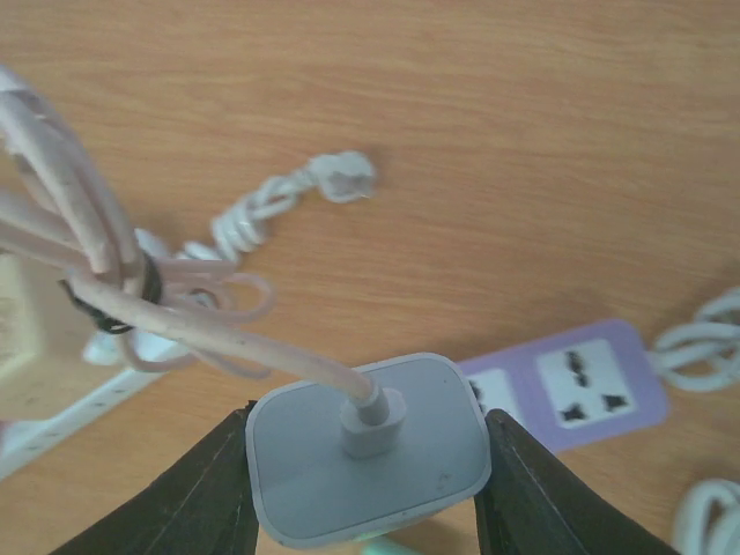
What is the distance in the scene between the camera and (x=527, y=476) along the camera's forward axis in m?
0.066

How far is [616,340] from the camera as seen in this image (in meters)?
0.207

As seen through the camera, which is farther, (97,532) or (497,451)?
(497,451)

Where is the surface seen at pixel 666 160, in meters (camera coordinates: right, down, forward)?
(0.175, -0.066, 0.262)

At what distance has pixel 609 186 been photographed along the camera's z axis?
0.859 ft

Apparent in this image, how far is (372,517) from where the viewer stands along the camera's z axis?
0.256 ft

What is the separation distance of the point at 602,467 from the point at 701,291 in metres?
0.106

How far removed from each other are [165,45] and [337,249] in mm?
223

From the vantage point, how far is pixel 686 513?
199 mm

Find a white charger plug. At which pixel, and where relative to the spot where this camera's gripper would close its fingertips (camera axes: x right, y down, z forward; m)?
(368, 445), offset (0.000, -0.003, -0.015)

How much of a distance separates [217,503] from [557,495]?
0.159 ft

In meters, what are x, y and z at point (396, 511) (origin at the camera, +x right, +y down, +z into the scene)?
(0.005, 0.041, 0.078)

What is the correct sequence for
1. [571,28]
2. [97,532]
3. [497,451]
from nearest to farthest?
[97,532], [497,451], [571,28]

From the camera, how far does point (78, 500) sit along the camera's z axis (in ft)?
0.812

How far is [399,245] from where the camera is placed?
0.268 m

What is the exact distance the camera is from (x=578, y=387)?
20.3 cm

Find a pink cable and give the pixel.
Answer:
[174, 318]

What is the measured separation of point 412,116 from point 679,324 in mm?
195

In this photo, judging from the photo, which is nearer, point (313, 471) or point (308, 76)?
point (313, 471)
